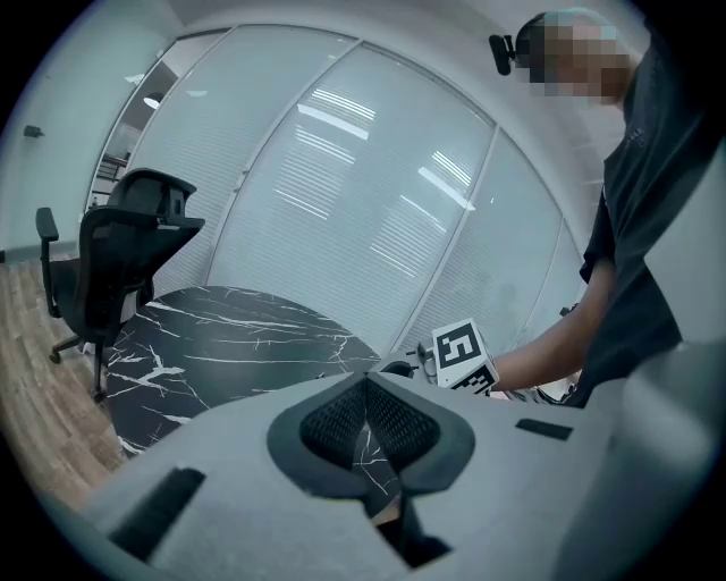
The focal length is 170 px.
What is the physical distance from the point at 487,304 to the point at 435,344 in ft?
3.592

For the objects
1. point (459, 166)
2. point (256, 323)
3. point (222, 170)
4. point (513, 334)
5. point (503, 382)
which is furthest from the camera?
point (513, 334)

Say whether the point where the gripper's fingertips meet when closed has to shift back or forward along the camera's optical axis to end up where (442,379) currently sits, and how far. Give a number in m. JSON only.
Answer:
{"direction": "forward", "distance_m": 0.058}

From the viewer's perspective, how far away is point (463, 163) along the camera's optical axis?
79.6 centimetres

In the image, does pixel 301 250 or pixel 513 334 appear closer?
pixel 301 250

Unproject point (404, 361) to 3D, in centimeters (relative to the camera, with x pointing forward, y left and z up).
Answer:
(25.0, -6.4, -11.2)

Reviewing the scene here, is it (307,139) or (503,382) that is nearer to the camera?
(503,382)

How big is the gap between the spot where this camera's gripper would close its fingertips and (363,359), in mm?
560

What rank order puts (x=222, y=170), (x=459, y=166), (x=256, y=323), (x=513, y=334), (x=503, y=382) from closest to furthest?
(x=503, y=382) < (x=256, y=323) < (x=222, y=170) < (x=459, y=166) < (x=513, y=334)

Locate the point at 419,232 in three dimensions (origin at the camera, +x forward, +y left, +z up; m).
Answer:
(0.841, -0.291, 0.297)

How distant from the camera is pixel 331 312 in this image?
0.856m

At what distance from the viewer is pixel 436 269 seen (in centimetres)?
89.8

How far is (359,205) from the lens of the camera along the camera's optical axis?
76.9 centimetres

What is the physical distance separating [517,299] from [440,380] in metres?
1.430

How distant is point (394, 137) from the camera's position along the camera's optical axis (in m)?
0.715

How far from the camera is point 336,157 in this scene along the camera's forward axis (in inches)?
27.57

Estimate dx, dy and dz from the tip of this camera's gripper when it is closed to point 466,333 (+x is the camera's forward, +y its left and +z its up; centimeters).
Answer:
(8.0, -12.0, -0.1)

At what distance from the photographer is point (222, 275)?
726mm

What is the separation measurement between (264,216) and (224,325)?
55.2cm

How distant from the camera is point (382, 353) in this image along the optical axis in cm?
95.6

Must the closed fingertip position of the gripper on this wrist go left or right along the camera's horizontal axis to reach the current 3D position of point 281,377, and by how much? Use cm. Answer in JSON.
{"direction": "left", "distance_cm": 19.6}

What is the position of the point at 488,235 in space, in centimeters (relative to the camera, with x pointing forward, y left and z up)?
(90.9, -78.5, 33.8)

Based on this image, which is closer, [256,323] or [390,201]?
[256,323]

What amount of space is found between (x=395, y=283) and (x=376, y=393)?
0.806 m

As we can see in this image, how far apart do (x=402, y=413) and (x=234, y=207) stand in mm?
990

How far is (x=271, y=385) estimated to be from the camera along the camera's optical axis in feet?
1.033

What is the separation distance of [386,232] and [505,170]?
1.029 meters
